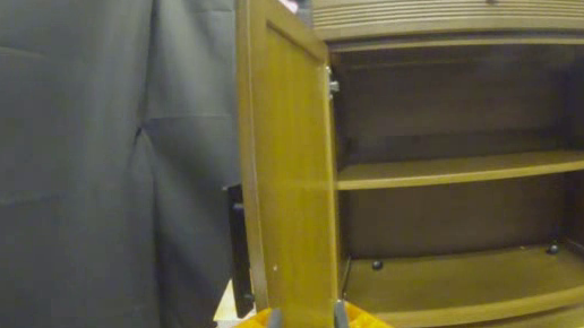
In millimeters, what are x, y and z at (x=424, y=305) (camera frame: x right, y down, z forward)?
(273, 344, 672)

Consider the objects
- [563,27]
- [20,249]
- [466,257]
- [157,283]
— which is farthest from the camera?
[157,283]

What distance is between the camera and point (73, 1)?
796mm

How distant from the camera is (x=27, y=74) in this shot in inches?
26.92

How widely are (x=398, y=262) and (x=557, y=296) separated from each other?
1.508 ft

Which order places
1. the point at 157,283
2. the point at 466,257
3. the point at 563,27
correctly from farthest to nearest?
the point at 157,283
the point at 466,257
the point at 563,27

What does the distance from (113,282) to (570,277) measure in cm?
114.5

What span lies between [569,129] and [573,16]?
1.424ft

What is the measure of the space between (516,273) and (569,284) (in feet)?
0.50

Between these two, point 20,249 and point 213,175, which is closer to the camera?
point 20,249

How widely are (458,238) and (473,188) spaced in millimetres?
165

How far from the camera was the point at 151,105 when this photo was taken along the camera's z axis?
108.3cm

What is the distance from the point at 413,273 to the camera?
0.86 m

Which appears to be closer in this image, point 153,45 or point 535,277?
point 535,277

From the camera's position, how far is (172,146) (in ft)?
3.59

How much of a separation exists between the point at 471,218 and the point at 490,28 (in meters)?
0.61

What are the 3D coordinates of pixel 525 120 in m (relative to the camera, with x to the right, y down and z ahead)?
(0.617, -0.117, 0.809)

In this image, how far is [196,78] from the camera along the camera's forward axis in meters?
1.12

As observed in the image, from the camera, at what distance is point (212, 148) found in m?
1.12

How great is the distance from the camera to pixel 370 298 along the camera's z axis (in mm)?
753

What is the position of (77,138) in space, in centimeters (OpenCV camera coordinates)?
(-55.8, -6.3, 82.5)

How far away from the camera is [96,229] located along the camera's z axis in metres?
0.85
